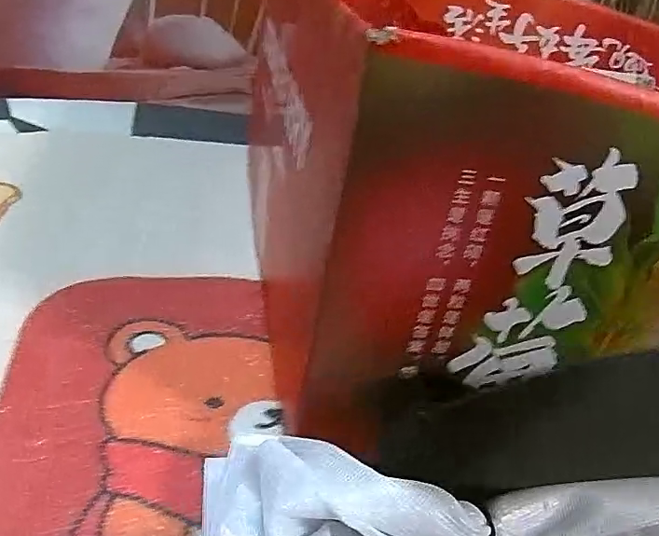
distance from camera to the point at (158, 300), in centimeters?
26.5 cm

distance from camera to the point at (582, 165), in centimeters?
15.9 cm

distance from camera to the point at (208, 174), in centimeters?
36.7 cm

distance from camera to the point at (227, 525), in centimeters?
14.0 cm

distance from camera to the point at (372, 39), in centimeters?
13.9 cm

